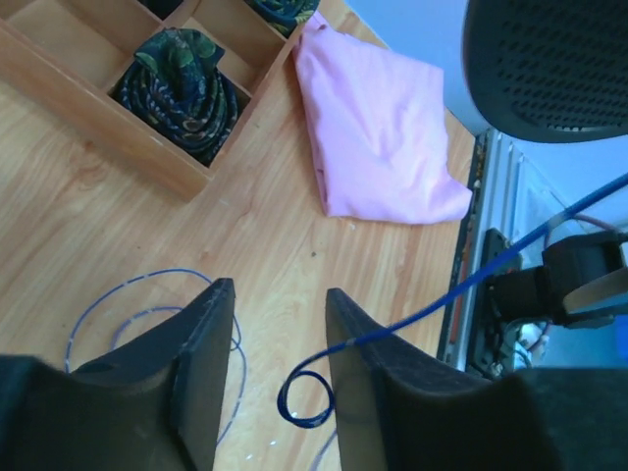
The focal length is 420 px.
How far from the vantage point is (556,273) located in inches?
17.53

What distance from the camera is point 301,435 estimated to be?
1.065 ft

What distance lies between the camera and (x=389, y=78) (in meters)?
0.495

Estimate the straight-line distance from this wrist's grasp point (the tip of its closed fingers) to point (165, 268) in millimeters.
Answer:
178

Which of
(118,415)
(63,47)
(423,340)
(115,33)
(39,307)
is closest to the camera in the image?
(118,415)

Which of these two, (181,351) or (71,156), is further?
(71,156)

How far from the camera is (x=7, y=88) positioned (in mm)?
268

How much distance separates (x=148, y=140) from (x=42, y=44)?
0.114m

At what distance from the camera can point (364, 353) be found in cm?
8.7

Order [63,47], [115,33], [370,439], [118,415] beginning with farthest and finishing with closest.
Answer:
1. [115,33]
2. [63,47]
3. [370,439]
4. [118,415]

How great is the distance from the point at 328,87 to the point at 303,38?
0.183 ft

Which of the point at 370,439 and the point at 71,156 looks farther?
the point at 71,156

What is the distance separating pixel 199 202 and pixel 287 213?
84 millimetres

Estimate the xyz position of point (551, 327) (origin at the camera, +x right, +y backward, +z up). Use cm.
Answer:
(32.8, -60.7, -12.7)

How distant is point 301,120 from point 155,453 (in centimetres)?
40.3

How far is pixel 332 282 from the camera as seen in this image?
0.392 meters

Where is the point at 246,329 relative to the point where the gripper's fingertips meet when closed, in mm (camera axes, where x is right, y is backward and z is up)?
(-40, -175, -52)

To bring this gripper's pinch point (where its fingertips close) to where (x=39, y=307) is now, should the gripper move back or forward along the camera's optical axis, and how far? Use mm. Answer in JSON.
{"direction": "forward", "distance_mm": 94}

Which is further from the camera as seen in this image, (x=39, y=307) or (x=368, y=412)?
(x=39, y=307)

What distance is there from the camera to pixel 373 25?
59.5cm

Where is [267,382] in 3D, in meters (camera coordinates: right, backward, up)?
(-0.036, -0.320, -0.112)

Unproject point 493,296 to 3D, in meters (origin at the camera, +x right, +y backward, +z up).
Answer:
(0.211, -0.517, -0.073)

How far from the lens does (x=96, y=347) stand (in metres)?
0.255

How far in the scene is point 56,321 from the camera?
9.68 inches

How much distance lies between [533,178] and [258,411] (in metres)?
0.627

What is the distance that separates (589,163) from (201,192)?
66.4 centimetres

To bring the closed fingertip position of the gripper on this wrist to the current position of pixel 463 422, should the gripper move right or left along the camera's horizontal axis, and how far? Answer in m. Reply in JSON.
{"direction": "right", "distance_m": 0.028}
